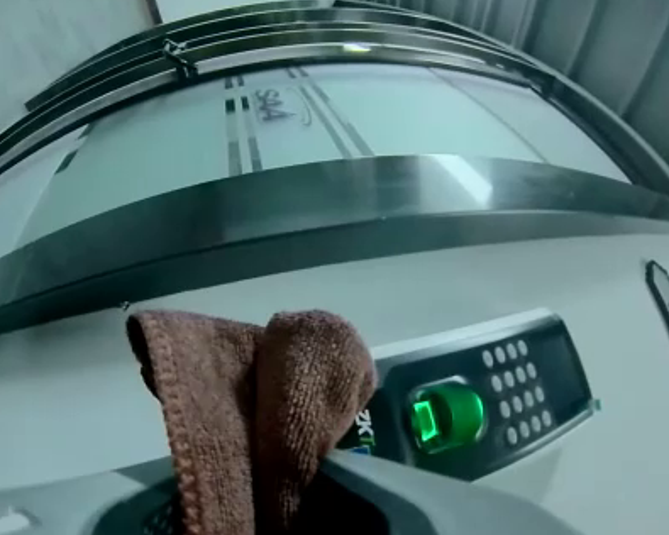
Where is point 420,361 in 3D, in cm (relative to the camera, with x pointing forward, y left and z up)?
(12.3, -4.4, -4.5)

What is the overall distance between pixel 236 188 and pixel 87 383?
181mm

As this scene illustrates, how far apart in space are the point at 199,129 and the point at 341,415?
0.560 metres

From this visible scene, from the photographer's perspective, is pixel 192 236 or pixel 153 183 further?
pixel 153 183

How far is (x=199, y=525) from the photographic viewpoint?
4.0cm

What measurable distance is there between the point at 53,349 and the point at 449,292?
0.306 metres

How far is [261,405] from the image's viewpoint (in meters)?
0.062

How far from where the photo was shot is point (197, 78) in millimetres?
655

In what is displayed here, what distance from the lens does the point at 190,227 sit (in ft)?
0.517

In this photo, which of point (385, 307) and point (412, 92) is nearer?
point (385, 307)

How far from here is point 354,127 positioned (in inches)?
17.54

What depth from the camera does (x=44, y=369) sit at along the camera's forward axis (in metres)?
0.102

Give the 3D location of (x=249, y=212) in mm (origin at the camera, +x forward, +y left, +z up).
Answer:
(170, 57, 39)

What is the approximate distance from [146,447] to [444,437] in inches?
6.29

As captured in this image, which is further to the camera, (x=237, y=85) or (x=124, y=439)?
(x=237, y=85)

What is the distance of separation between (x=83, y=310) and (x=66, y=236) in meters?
0.075

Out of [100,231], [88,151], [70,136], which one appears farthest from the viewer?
[70,136]

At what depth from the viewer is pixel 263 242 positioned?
0.520 ft

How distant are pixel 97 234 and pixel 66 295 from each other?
0.182 feet

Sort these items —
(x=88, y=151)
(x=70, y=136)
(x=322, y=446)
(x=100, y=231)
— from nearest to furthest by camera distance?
(x=322, y=446), (x=100, y=231), (x=88, y=151), (x=70, y=136)

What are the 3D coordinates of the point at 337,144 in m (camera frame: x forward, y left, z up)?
(0.403, -0.011, 0.194)

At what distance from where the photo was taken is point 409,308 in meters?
0.175

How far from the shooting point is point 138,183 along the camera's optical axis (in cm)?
33.2
